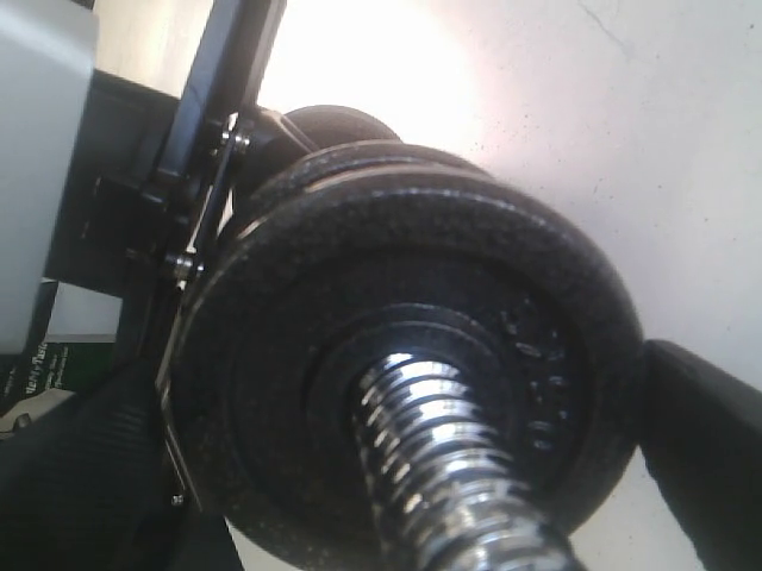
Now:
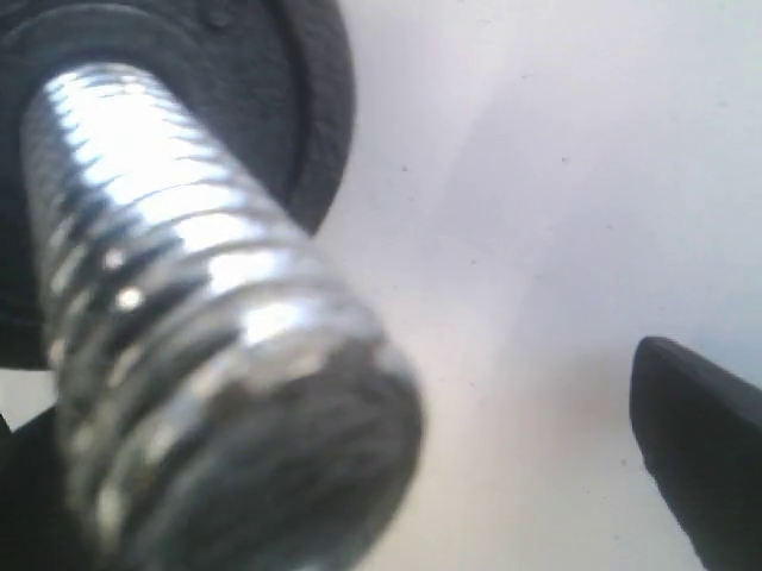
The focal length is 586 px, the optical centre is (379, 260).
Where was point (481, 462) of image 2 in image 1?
out of view
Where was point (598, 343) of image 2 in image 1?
out of view
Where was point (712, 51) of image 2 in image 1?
out of view
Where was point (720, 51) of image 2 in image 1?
out of view
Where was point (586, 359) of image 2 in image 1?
out of view
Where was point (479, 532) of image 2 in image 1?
out of view
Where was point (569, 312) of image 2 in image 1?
out of view
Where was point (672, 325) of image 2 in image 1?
out of view
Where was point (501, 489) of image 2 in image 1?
out of view
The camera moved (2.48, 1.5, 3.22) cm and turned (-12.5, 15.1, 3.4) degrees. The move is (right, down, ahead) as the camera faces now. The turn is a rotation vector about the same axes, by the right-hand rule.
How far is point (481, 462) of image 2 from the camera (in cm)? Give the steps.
Match in image 1: out of view, so can't triangulate
Depth ~ 16.2 cm
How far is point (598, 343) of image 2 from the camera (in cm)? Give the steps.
Match in image 1: out of view, so can't triangulate
Depth ~ 14.5 cm
